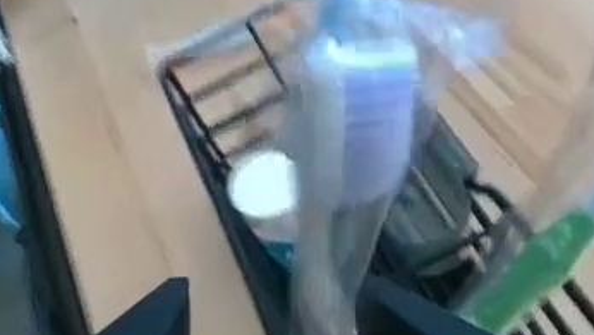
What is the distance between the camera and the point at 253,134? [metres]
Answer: Somewhere near 0.308 m.
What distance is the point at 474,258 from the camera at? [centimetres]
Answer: 16.5 cm from the camera.
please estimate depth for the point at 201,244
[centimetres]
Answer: 28.0 cm from the camera.
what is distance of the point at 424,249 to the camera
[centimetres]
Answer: It's 16.4 cm away.
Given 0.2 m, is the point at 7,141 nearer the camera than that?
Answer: no
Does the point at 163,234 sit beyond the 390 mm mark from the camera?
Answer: no
